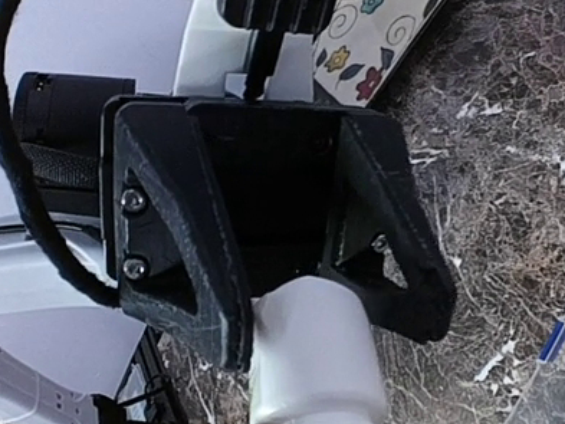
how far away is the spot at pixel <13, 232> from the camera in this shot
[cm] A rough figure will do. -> Somewhere near 27 cm.
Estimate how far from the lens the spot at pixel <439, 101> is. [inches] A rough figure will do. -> Roughly 16 in from the viewpoint.
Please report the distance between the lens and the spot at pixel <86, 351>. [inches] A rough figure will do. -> I'd estimate 29 in.
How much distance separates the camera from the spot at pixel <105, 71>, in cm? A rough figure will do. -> Roughly 57 cm from the viewpoint.
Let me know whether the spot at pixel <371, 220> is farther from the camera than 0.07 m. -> yep
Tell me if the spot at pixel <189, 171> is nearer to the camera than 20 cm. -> yep
